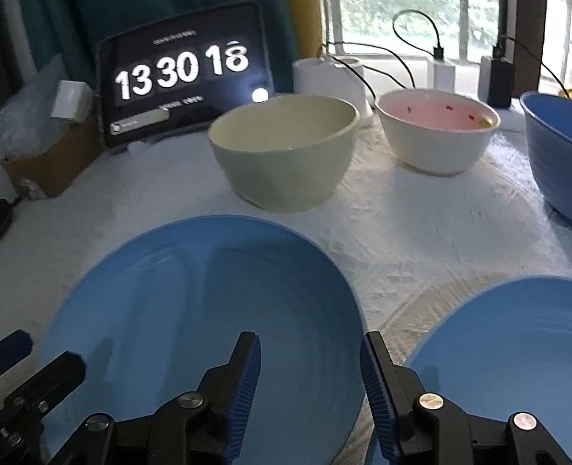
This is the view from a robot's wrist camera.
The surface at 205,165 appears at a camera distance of 334 millimetres.
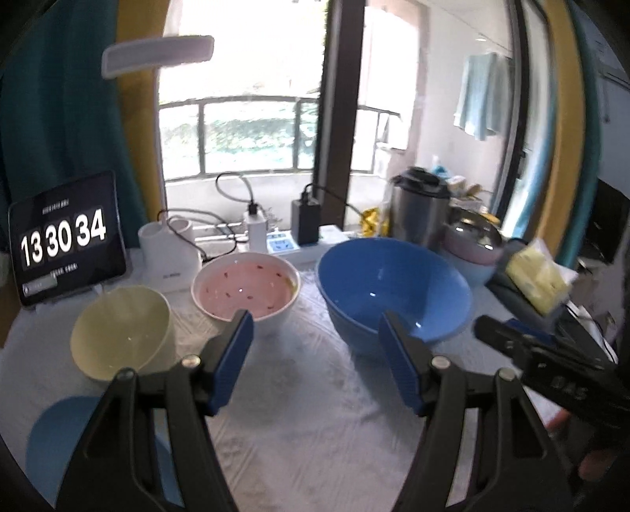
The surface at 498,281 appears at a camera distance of 328 millimetres.
